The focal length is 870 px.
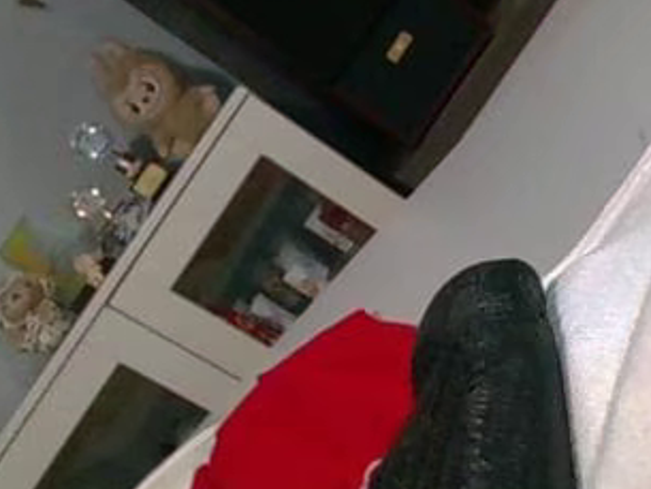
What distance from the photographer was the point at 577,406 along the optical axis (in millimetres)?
69

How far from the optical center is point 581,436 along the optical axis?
0.066m

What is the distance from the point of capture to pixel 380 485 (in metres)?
0.069

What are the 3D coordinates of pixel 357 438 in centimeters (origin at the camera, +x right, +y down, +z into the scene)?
(2.0, 11.8, 53.1)

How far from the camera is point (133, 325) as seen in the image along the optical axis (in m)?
1.250

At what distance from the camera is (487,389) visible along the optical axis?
67 millimetres

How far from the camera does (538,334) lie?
74mm

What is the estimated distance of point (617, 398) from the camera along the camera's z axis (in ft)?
0.203

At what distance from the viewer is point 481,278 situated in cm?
8.0

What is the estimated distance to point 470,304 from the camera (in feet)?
0.253
